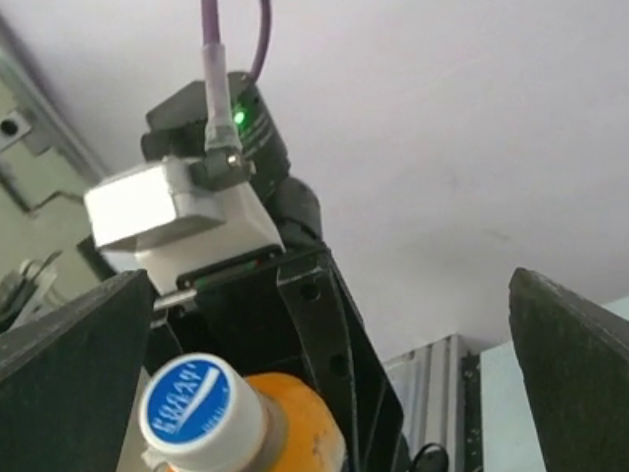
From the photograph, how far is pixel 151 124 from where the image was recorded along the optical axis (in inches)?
12.69

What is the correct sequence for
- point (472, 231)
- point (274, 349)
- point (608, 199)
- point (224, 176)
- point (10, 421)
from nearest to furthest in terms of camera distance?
point (10, 421) < point (224, 176) < point (274, 349) < point (608, 199) < point (472, 231)

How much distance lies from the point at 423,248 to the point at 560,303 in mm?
726

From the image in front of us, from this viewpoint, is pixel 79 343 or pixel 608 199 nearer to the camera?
pixel 79 343

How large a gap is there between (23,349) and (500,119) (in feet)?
2.301

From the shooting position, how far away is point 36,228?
0.971 metres

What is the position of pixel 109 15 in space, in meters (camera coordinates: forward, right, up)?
(0.773, -0.255, 0.275)

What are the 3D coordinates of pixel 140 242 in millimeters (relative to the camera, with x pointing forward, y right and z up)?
(250, -69, -2)

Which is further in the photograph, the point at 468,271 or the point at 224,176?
the point at 468,271

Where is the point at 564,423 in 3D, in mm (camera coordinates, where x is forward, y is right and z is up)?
(114, 46, -34)

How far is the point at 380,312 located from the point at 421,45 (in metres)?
0.383

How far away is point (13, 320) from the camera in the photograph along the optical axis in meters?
0.765

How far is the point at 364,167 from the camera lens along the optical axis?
0.798m

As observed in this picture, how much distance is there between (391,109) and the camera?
753mm

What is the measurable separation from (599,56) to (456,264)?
0.313 meters

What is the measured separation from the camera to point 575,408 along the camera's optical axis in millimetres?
109

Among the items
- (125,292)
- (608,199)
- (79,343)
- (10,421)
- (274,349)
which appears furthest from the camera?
(608,199)

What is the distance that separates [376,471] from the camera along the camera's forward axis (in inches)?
10.63

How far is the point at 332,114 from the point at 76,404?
2.262 ft

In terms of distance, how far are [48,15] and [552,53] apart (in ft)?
2.033

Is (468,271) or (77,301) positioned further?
(468,271)

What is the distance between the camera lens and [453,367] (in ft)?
2.694

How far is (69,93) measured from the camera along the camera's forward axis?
2.759 ft
